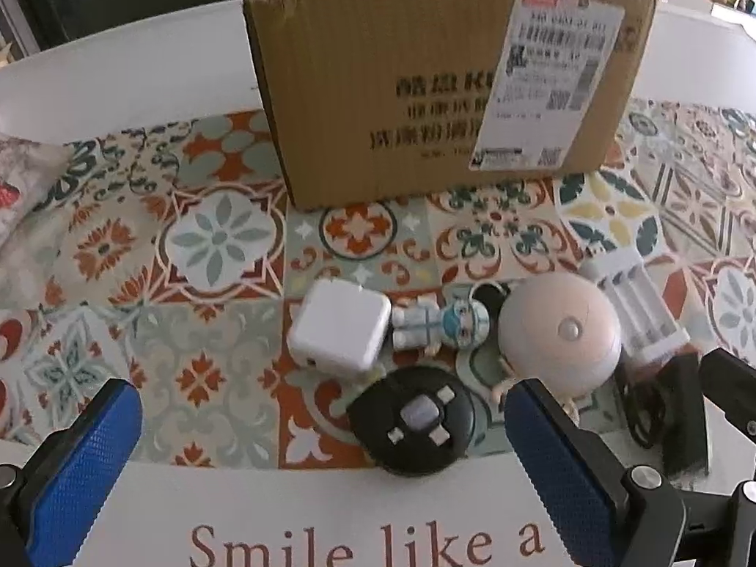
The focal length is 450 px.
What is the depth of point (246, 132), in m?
0.363
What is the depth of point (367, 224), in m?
0.291
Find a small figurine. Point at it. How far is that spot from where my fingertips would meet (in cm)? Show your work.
Where the fingertips would meet: pixel (321, 374), depth ≈ 13.1 cm
Small figurine: pixel (460, 326), depth ≈ 21.6 cm
Forward = object depth − fingertip depth = 21.6 − 13.1 = 8.5 cm
Right of the fingertips ≈ 6.9 cm
Down from the fingertips ≈ 0.0 cm
Straight-line distance = √(forward² + right² + down²) = √(8.5² + 6.9² + 0.0²) = 10.9 cm
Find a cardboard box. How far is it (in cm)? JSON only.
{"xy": [374, 24], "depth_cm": 19.1}
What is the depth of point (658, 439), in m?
0.172
